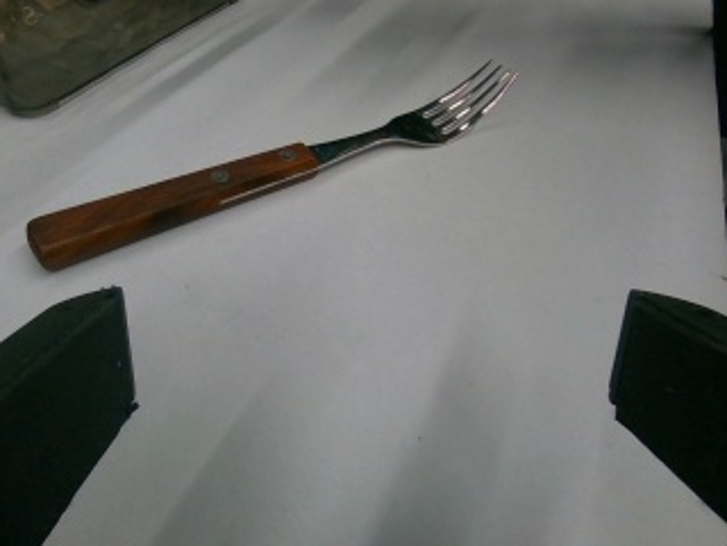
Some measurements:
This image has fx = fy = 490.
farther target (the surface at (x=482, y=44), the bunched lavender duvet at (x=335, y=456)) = no bunched lavender duvet in this image
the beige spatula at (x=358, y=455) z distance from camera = not in this picture
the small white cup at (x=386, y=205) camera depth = not in this picture
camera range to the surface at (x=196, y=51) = 23.0 centimeters
